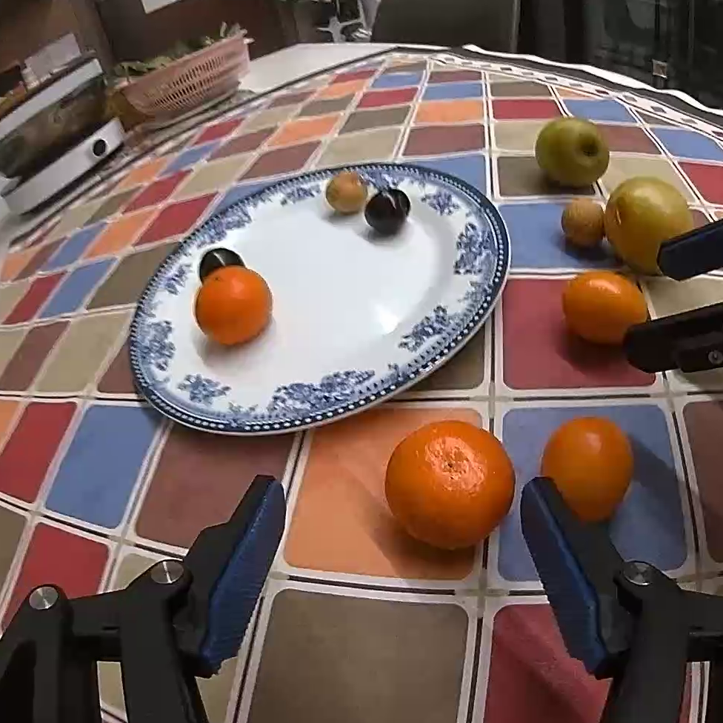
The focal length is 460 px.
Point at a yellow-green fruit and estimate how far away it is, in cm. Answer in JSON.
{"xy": [648, 210], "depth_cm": 18.1}
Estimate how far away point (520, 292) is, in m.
0.217
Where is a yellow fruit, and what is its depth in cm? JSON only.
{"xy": [582, 220], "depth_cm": 21.7}
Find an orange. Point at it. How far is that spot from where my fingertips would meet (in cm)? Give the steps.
Where the fingertips would meet: pixel (401, 486), depth ≈ 13.1 cm
Orange: pixel (450, 474), depth ≈ 12.8 cm
Ahead = object depth - fingertip depth = 12.8 - 13.1 = -0.3 cm
Right of the fingertips ≈ 1.4 cm
Down from the fingertips ≈ -0.4 cm
Total distance = √(ahead² + right² + down²) = √((-0.3)² + 1.4² + (-0.4)²) = 1.5 cm
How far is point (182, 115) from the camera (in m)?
0.608
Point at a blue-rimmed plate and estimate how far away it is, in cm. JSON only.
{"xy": [368, 314], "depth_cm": 21.9}
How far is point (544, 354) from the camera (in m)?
0.190
